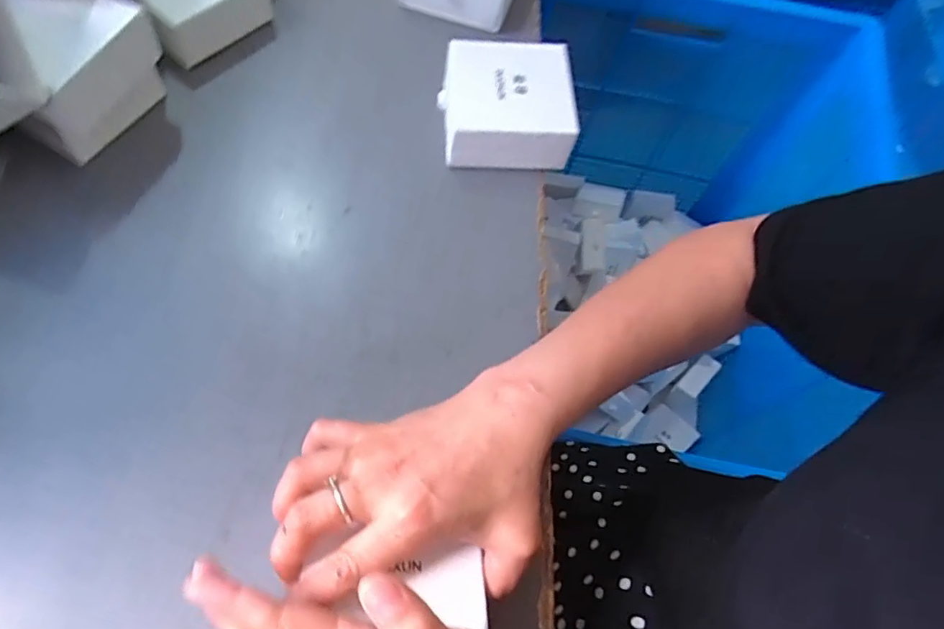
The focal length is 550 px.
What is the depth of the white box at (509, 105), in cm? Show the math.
Endpoints: (438, 104), (576, 104)
Actual span ≈ 10.7 cm
Span in pixels = 576 − 438 = 138 px
Distance = focal length × actual span / span in pixels = 550 × 10.7 / 138 = 42.6 cm
